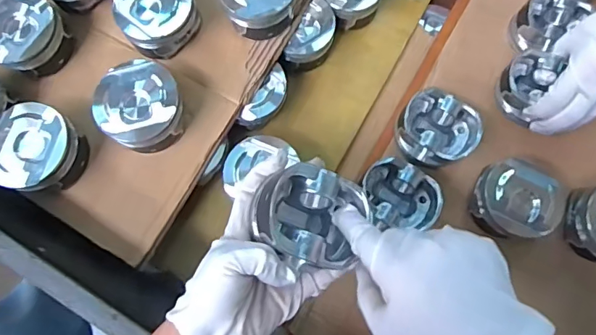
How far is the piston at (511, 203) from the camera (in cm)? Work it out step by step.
Edges: (469, 198), (566, 198)
Actual size ≈ 11.0 cm
Size in the image = 566 - 469 = 97 px
Focal length ≈ 460 px
Distance = focal length · actual size / size in the image = 460 · 11.0 / 97 = 52.2 cm
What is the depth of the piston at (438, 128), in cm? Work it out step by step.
Edges: (395, 127), (482, 127)
Actual size ≈ 10.3 cm
Size in the image = 482 - 395 = 87 px
Distance = focal length · actual size / size in the image = 460 · 10.3 / 87 = 54.5 cm
